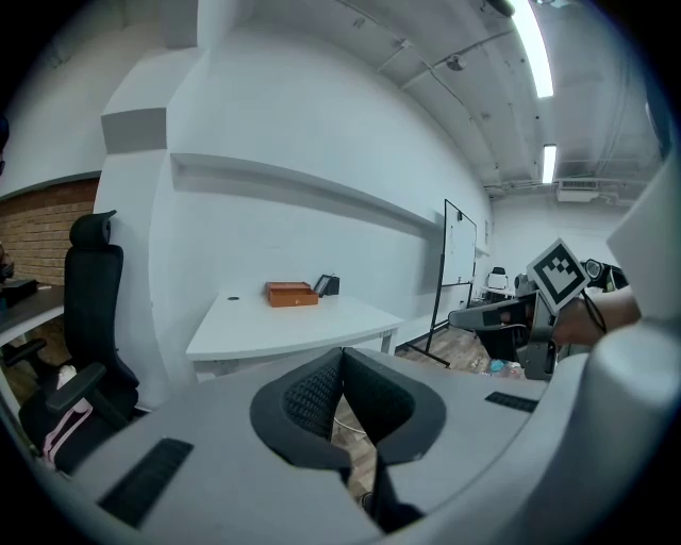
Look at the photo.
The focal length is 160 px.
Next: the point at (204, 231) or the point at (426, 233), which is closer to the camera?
Between the point at (204, 231) and the point at (426, 233), the one that comes first in depth is the point at (204, 231).
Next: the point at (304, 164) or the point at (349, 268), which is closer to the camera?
Between the point at (304, 164) and the point at (349, 268), the one that comes first in depth is the point at (304, 164).
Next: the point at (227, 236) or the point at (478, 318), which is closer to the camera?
Between the point at (227, 236) and the point at (478, 318), the one that comes first in depth is the point at (478, 318).
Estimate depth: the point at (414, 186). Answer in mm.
The point at (414, 186) has a depth from the camera of 1490 millimetres.
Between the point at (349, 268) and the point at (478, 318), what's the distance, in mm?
The vector from the point at (349, 268) to the point at (478, 318) has a length of 1195 millimetres.
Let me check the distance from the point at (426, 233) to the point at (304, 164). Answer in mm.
Going straight from the point at (426, 233) to the point at (304, 164) covers 1707 millimetres.
